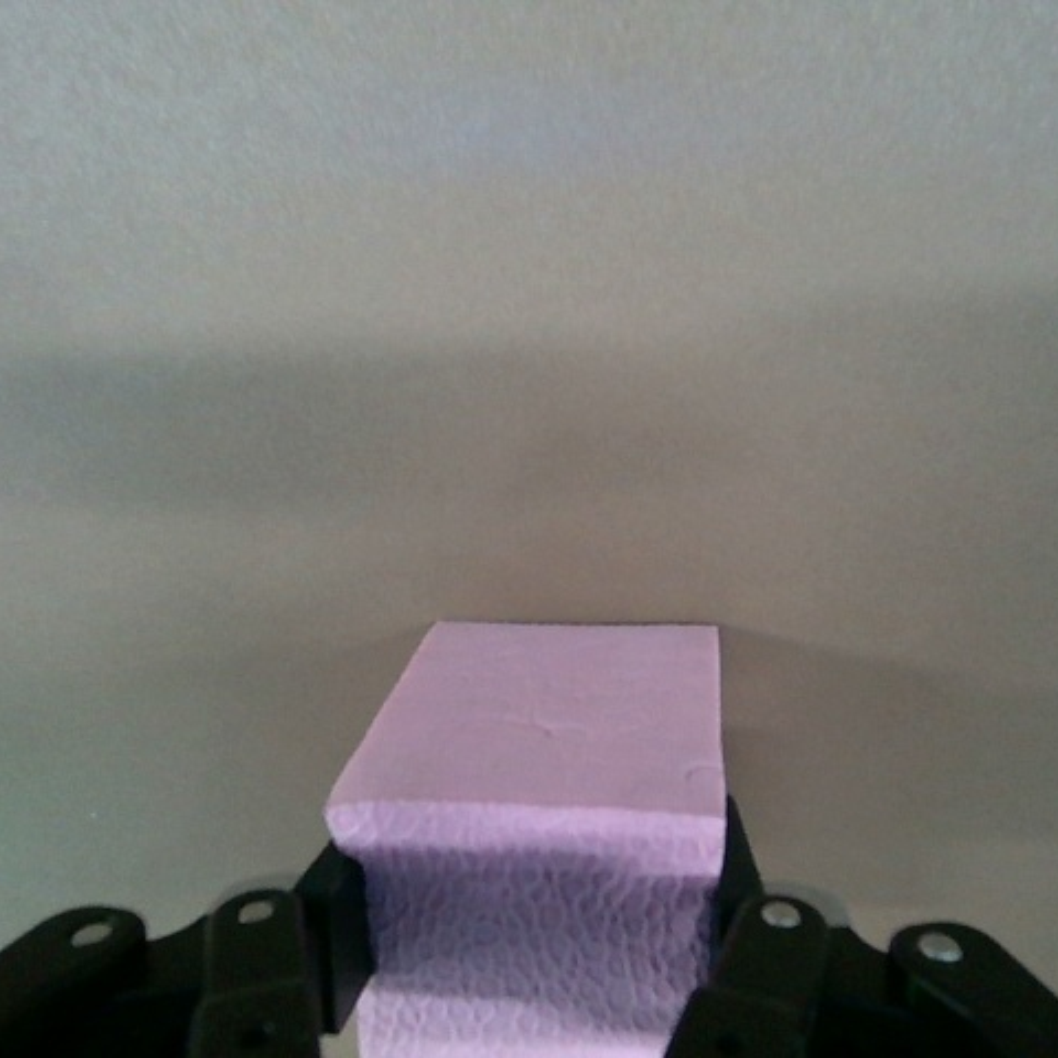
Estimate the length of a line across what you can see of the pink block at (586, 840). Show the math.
Actual span: about 5.5 cm
Edges: (336, 840), (721, 840)
Apparent span = 721 - 336 = 385 px
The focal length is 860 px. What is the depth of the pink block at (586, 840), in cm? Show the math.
Depth = focal length * actual span / apparent span = 860 * 5.5 / 385 = 12.3 cm
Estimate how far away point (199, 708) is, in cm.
19.3
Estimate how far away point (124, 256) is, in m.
0.156
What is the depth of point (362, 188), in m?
0.147
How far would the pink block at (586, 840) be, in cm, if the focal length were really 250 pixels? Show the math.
Depth = focal length * actual span / apparent span = 250 * 5.5 / 385 = 3.6 cm
